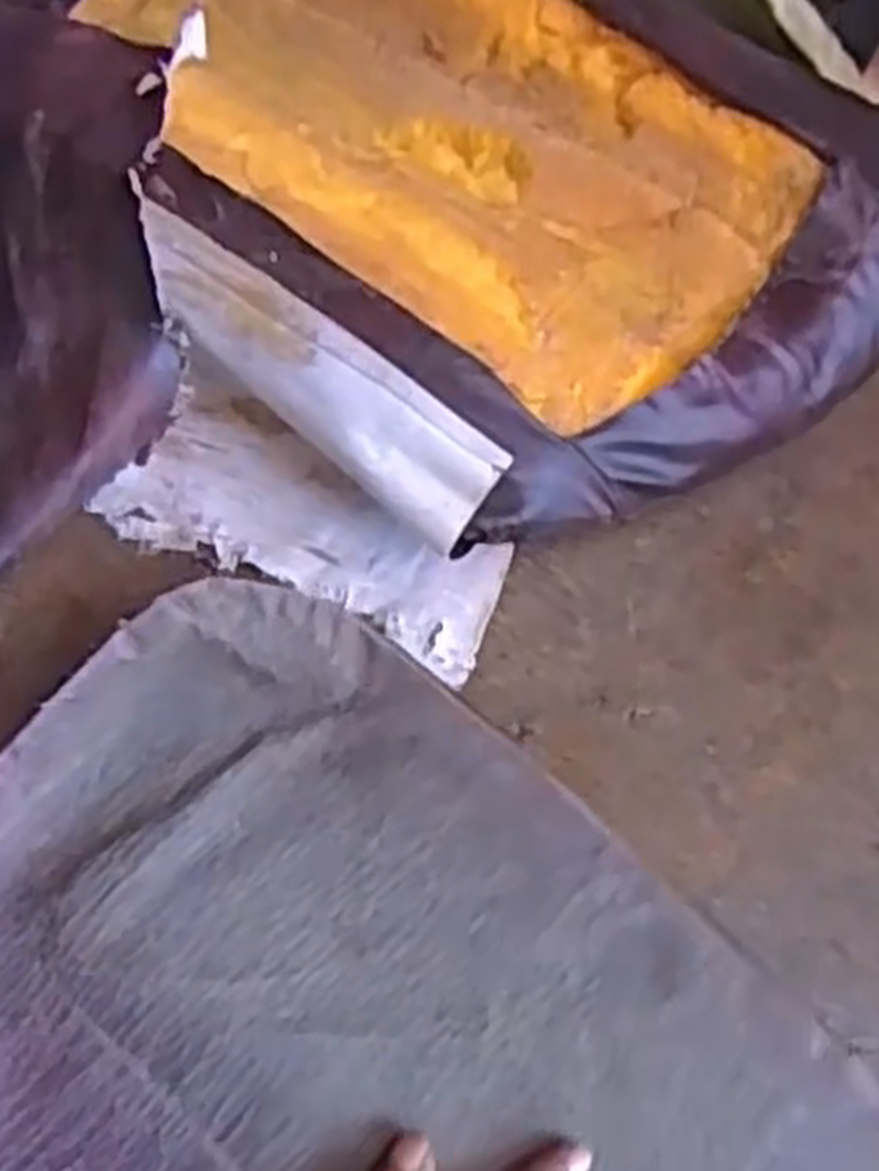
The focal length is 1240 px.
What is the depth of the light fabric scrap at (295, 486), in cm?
61.2
